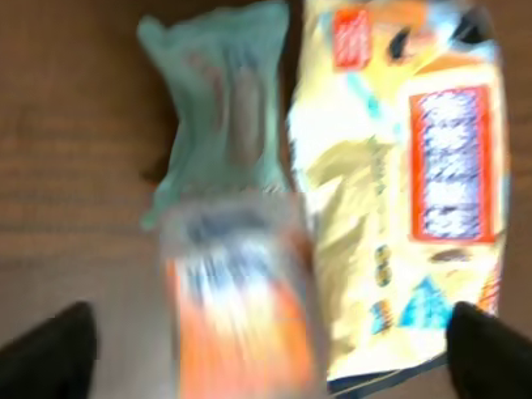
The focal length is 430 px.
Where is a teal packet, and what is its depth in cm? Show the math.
Location: (216, 52)
Edge pixels: (212, 12), (217, 194)
Apparent size = sqrt((217 - 212)^2 + (194 - 12)^2) = 182 px
Actual size: about 8.8 cm
Depth = focal length * actual size / apparent size = 430 * 8.8 / 182 = 20.8 cm
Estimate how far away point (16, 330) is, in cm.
21.7
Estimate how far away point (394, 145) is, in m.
0.236
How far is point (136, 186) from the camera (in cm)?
22.9
